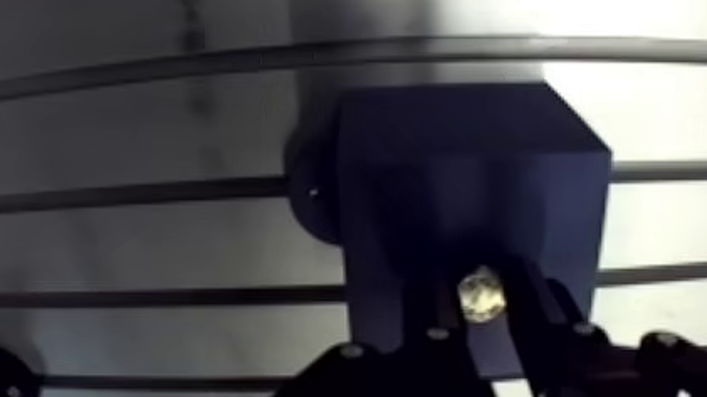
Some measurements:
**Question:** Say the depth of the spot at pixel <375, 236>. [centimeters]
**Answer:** Approximately 17.6 centimeters

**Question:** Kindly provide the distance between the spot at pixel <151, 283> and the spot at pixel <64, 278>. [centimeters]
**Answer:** Approximately 4.3 centimeters

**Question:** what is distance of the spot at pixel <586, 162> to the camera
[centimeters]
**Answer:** Approximately 16.6 centimeters

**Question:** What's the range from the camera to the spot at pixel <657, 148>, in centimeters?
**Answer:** Approximately 23.6 centimeters

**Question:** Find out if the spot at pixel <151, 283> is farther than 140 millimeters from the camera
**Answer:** Yes

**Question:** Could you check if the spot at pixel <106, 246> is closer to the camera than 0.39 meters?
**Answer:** Yes

